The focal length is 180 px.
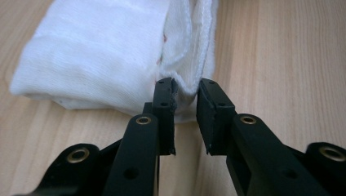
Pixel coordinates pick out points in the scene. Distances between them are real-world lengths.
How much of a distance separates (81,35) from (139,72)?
2.04 inches

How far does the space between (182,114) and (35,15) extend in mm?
184

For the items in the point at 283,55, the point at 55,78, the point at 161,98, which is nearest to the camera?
the point at 161,98

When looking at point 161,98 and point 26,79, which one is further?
point 26,79

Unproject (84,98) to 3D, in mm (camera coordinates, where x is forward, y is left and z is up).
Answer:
(116, 58, 0)

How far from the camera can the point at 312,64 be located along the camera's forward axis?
133 mm

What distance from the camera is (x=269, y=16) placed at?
155 millimetres

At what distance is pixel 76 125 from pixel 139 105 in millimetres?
55

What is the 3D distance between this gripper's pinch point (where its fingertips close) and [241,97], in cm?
4.2

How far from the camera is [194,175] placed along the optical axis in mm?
107

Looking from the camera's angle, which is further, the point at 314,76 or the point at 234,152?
the point at 314,76

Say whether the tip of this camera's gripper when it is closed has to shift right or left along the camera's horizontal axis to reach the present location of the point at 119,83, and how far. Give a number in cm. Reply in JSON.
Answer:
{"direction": "left", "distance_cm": 4.4}

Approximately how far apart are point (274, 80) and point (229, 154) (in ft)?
0.267

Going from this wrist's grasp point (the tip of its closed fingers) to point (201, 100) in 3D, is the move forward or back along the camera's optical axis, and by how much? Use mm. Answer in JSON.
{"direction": "back", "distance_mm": 20}

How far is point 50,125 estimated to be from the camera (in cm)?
12.6

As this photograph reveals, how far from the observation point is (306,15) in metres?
0.153

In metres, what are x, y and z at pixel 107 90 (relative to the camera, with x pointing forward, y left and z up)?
(0.112, 0.041, 0.005)

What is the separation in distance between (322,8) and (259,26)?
0.198 ft

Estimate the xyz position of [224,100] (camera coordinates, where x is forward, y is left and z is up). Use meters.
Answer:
(0.080, -0.024, -0.001)

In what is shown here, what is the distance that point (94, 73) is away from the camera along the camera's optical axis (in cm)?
11.1

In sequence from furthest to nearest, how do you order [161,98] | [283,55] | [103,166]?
[283,55] → [161,98] → [103,166]

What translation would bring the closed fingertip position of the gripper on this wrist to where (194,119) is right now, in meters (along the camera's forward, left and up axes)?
(0.004, -0.004, -0.008)

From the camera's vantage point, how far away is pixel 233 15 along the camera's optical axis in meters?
0.158

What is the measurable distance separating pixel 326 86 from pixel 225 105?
10.0cm

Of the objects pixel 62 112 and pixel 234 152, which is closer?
pixel 234 152

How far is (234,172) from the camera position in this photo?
70mm

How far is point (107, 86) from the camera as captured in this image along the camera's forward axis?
0.365ft
